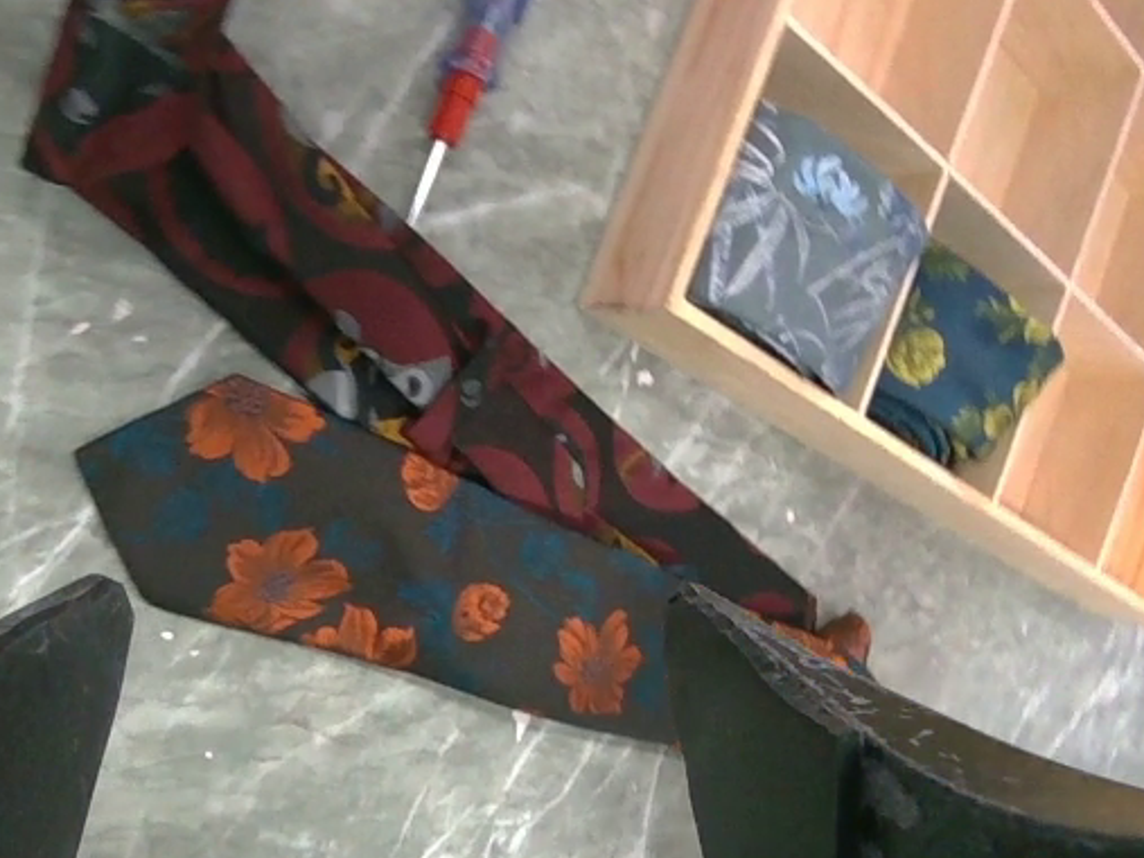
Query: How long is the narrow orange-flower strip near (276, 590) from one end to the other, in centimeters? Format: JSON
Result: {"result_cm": 4.4}
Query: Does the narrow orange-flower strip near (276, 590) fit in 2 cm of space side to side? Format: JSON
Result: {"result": false}
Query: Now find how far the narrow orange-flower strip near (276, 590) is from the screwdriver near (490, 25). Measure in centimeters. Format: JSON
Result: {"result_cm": 19.6}
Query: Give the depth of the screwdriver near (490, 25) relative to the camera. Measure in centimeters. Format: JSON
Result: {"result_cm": 31.6}
